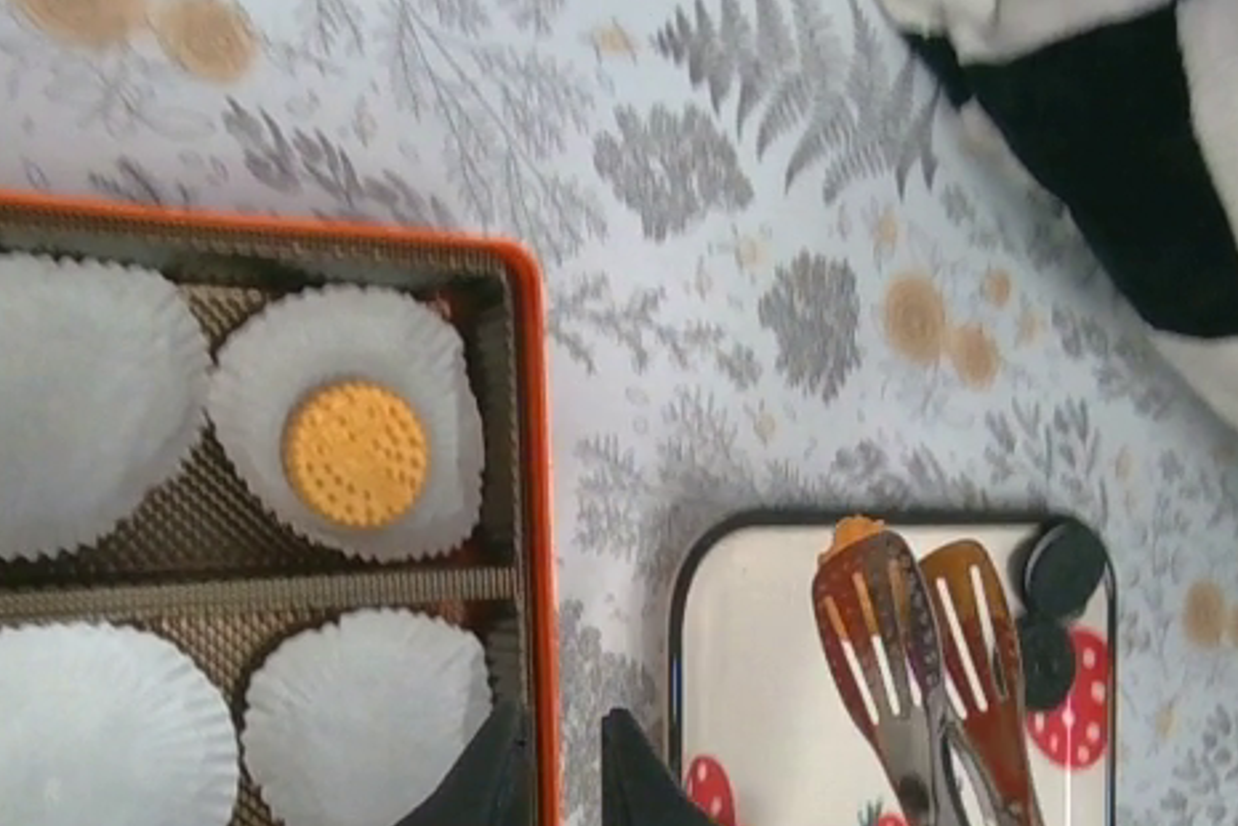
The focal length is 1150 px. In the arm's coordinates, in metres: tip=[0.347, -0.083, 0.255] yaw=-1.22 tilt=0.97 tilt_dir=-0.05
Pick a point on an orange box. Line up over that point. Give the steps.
Orange box: pixel (201, 574)
Going straight down, the gripper lands at: (195, 634)
Offset right in the image ≈ 0.001 m
Offset up in the image ≈ 0.019 m
Image right, in the arm's axes = (cos(yaw), sin(yaw)) = (cos(-1.22), sin(-1.22)) = (0.344, -0.939)
Image up, in the arm's axes = (-sin(yaw), cos(yaw)) = (0.939, 0.344)
Move = offset right × image right + offset up × image up = 0.001 × (0.344, -0.939) + 0.019 × (0.939, 0.344) = (0.018, 0.006) m
New position = tip + move = (0.347, -0.083) + (0.018, 0.006) = (0.365, -0.077) m
Distance to move = √(0.018² + 0.006²) = 0.019 m
Lined up already (within 0.02 m)? 0.019 < 0.02, so yes
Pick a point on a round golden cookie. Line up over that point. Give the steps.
Round golden cookie: pixel (358, 448)
Going straight down, the gripper lands at: (195, 634)
Offset right in the image ≈ 0.050 m
Offset up in the image ≈ 0.059 m
Image right, in the arm's axes = (cos(yaw), sin(yaw)) = (cos(-1.22), sin(-1.22)) = (0.344, -0.939)
Image up, in the arm's axes = (-sin(yaw), cos(yaw)) = (0.939, 0.344)
Move = offset right × image right + offset up × image up = 0.050 × (0.344, -0.939) + 0.059 × (0.939, 0.344) = (0.073, -0.027) m
New position = tip + move = (0.347, -0.083) + (0.073, -0.027) = (0.420, -0.110) m
Distance to move = √(0.073² + (-0.027)²) = 0.078 m
Lined up already (within 0.02 m)? 0.078 ≥ 0.02, so no
